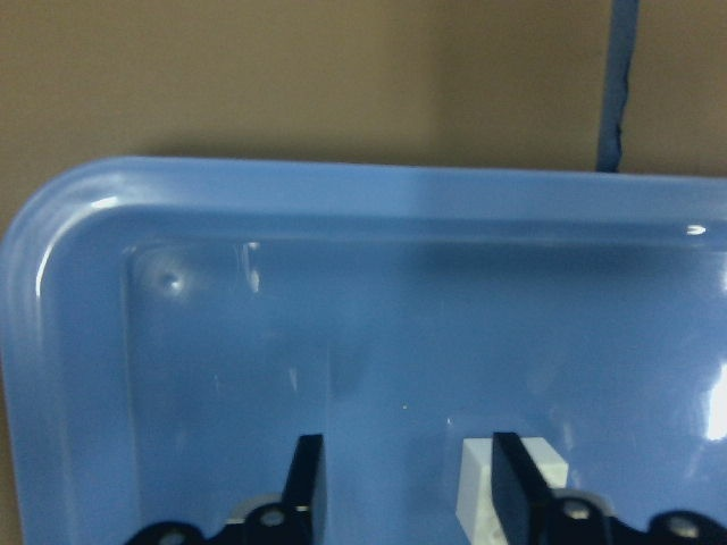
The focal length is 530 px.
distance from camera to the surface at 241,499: 18.4 cm
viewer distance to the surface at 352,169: 13.9 cm
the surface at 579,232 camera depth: 17.6 cm
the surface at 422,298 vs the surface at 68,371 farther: the surface at 422,298
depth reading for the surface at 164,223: 14.9 cm
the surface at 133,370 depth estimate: 16.9 cm
